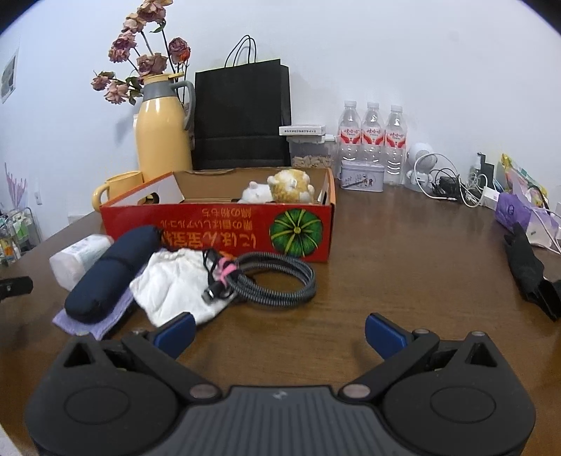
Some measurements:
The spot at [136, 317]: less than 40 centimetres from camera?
Yes
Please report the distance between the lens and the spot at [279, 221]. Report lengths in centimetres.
28.2 centimetres
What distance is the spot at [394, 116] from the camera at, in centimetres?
58.7 centimetres
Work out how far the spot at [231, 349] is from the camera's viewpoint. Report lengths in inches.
7.6 inches
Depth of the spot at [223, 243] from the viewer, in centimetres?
30.7 centimetres
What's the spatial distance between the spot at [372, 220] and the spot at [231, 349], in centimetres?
32.8 centimetres
